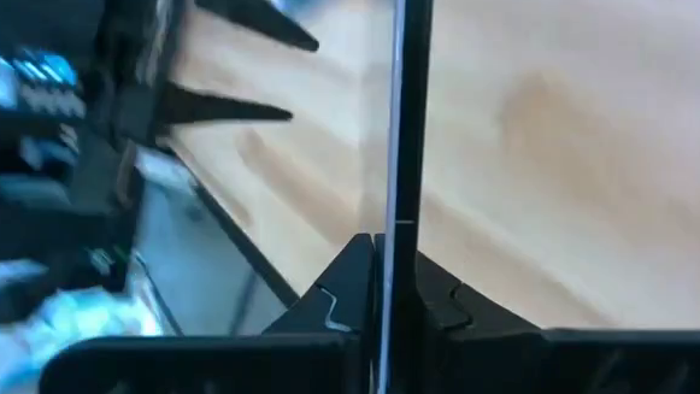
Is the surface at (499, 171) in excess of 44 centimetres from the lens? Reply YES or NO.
NO
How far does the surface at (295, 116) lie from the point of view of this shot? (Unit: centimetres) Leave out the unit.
33.9
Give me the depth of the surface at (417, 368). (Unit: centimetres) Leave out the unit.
7.5
